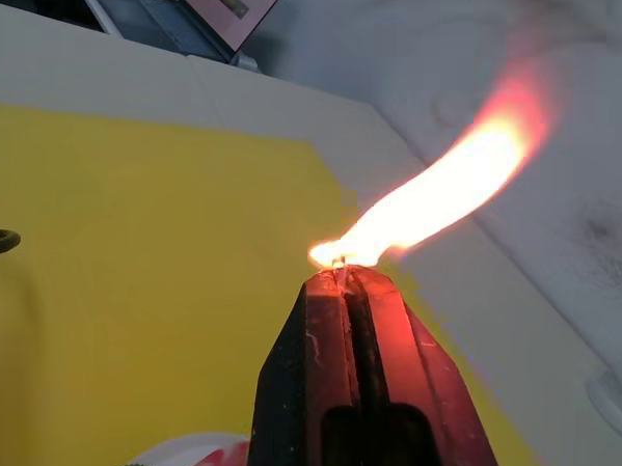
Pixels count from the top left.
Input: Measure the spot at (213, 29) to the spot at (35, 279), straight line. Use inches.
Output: The vector from the spot at (213, 29) to the spot at (35, 279) has a length of 40.7 inches.
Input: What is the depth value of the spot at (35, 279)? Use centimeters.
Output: The spot at (35, 279) sits 22.5 centimeters from the camera.
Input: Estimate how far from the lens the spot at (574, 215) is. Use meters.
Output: The range from the camera to the spot at (574, 215) is 0.571 meters.
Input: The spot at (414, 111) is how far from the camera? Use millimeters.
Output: From the lens, the spot at (414, 111) is about 786 millimeters away.
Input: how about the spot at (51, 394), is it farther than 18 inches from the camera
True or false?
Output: false
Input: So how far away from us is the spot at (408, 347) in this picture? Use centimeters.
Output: The spot at (408, 347) is at a depth of 6.8 centimeters.
